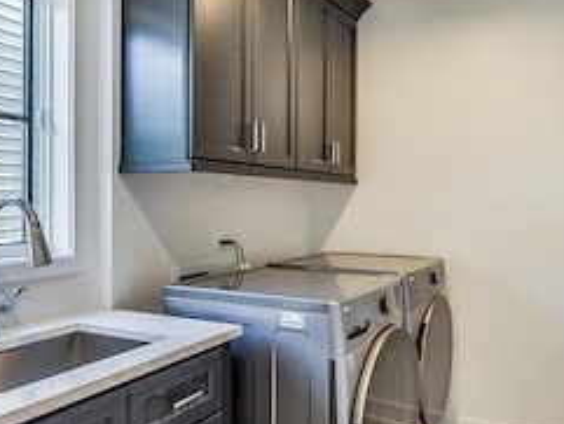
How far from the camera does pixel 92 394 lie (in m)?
1.29

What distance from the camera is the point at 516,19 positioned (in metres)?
2.84

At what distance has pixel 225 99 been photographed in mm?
2107

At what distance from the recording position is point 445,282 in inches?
119

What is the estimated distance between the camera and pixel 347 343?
1.72 meters

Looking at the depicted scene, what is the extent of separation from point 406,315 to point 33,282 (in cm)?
140

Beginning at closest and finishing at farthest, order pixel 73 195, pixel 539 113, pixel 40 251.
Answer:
pixel 40 251 < pixel 73 195 < pixel 539 113

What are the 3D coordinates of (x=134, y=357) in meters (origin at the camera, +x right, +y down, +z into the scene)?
(-0.36, 0.36, 1.45)

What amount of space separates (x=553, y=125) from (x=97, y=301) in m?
2.23

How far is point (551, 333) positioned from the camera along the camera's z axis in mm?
2787

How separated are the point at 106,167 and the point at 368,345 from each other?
1105 millimetres

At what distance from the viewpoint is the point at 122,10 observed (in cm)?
207

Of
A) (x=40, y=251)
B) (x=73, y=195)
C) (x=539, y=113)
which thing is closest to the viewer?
(x=40, y=251)

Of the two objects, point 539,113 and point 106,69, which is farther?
point 539,113

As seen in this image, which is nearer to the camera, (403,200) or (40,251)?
(40,251)

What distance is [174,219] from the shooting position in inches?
93.2

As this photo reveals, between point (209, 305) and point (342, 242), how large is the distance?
153 cm

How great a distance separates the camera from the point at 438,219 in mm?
3054

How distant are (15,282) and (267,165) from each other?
1029 millimetres

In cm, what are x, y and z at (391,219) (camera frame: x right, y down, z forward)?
(62, 4, 319)

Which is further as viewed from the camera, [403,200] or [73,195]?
[403,200]

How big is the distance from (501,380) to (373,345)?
4.59 feet

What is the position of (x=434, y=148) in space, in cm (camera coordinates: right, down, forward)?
(82, -34, 306)
